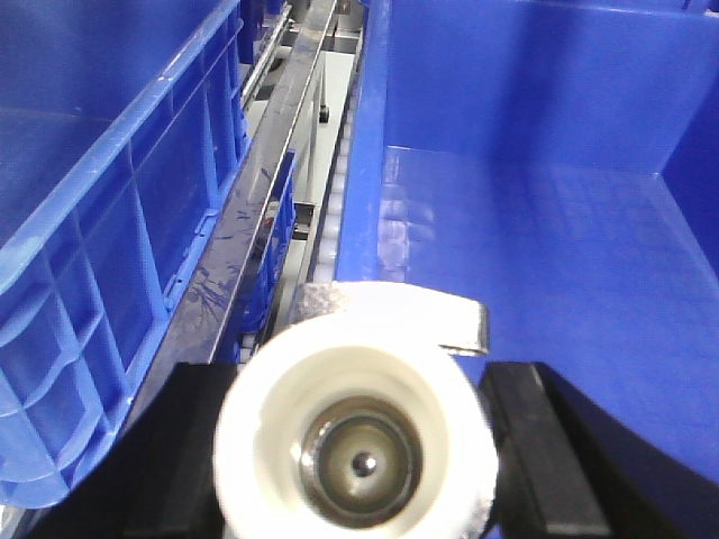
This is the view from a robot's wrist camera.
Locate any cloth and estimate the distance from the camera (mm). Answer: cloth not found
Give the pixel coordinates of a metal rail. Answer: x=281, y=146
